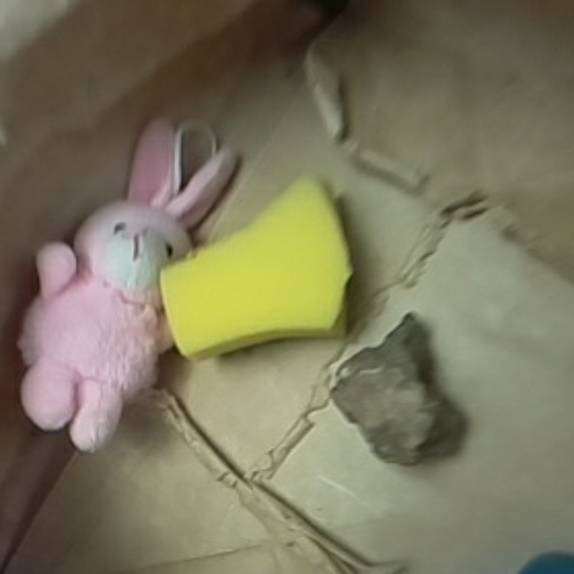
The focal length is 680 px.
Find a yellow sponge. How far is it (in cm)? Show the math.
Pixel: (270, 282)
Opposite edges: (160, 284), (347, 252)
Span in pixels = √((347 - 160)² + (284 - 252)²) = 190 px
Physical span ≈ 5.2 cm
Depth = focal length · physical span / span in pixels = 680 · 5.2 / 190 = 18.6 cm
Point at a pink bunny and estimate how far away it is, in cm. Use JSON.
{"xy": [95, 334], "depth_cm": 19.6}
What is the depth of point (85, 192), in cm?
21.4
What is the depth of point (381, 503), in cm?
19.5
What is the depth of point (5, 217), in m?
0.198
